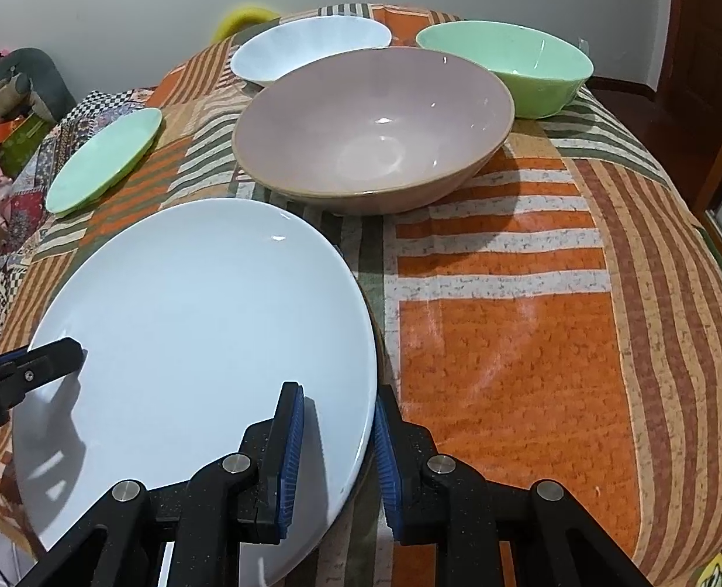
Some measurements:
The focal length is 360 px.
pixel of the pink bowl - (375, 124)
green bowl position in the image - (510, 66)
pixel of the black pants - Not in this picture
